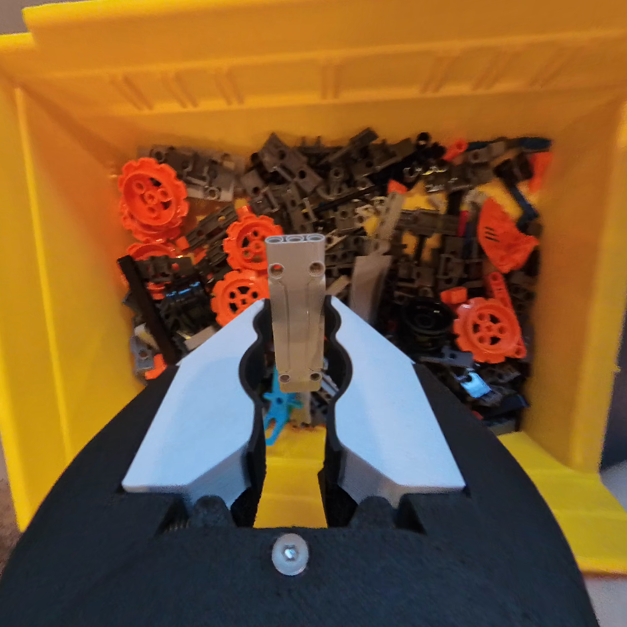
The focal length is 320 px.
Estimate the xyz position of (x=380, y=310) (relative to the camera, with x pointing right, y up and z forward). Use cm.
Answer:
(4.1, 0.1, 20.4)

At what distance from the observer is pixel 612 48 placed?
0.450 ft

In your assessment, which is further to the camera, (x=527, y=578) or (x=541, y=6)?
(x=541, y=6)

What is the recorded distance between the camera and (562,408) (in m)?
0.185

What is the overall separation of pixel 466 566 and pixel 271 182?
208 millimetres

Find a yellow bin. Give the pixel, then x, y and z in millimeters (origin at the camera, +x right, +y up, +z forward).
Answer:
(42, 237), at (-132, 36, 152)

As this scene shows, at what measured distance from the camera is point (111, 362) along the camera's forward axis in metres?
0.194

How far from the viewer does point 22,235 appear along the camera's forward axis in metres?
0.144

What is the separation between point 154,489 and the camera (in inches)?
2.37

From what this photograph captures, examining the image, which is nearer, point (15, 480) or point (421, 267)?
point (15, 480)

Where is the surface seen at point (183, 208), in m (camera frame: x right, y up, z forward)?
(-0.079, 0.063, 0.194)

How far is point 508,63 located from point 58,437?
27.1 centimetres

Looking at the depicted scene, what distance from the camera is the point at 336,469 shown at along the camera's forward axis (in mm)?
71

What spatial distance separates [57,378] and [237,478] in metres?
0.146

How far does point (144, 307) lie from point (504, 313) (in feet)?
0.711

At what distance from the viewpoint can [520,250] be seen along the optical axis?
7.69 inches

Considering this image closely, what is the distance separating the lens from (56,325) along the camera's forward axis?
6.21 inches

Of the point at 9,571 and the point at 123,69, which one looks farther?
the point at 123,69
